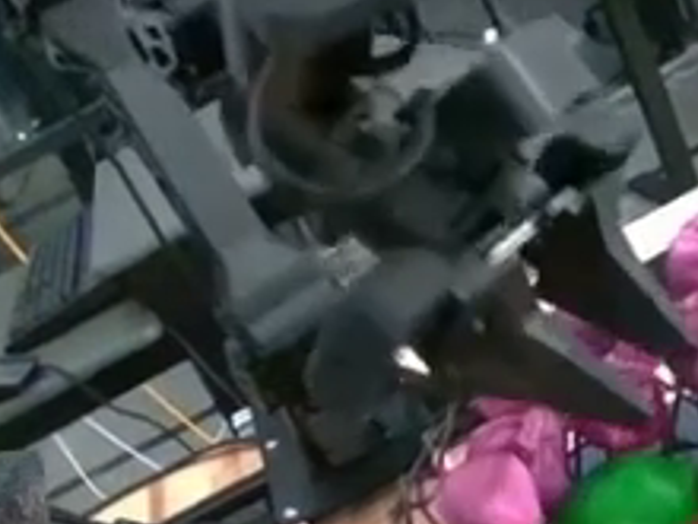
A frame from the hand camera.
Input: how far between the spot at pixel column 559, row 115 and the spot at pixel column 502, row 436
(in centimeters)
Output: about 16.2 cm
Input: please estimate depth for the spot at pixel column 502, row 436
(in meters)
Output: about 0.483 m
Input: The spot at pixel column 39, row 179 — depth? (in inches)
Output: about 140.6 in
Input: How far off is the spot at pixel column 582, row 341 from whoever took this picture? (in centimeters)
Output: about 42.4 cm
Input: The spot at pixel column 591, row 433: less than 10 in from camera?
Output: no
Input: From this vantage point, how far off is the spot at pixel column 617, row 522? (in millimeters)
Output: about 462 mm
